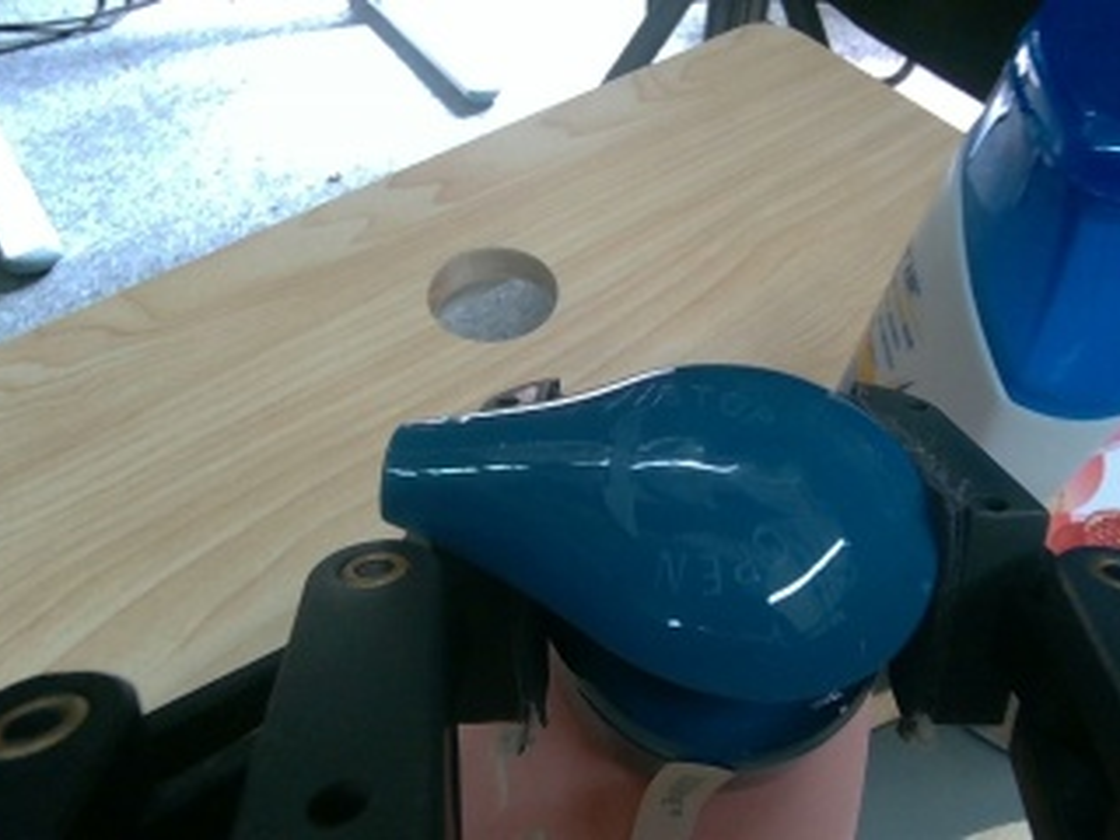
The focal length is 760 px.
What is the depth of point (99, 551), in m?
0.227
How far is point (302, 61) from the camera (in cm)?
141.2
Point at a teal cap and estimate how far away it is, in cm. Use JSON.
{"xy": [663, 526], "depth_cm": 7.2}
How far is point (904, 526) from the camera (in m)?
0.076
